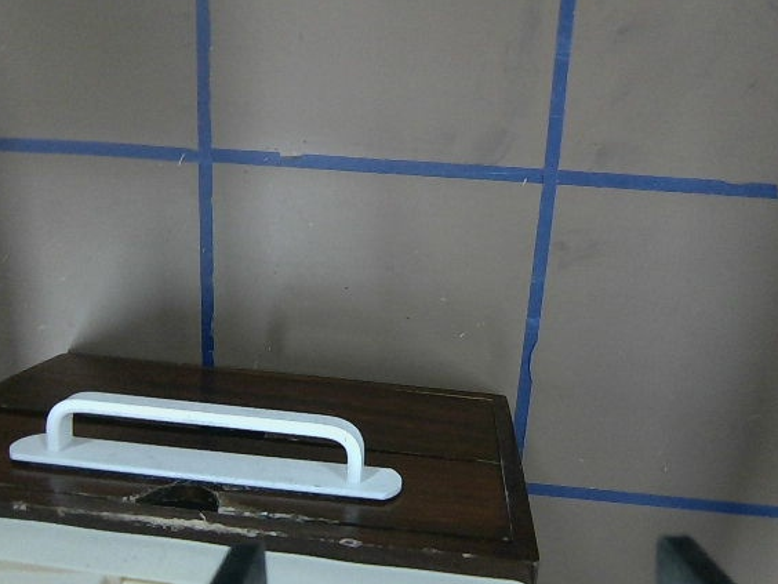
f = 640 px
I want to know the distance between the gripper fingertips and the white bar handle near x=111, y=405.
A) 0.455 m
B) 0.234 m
B) 0.234 m
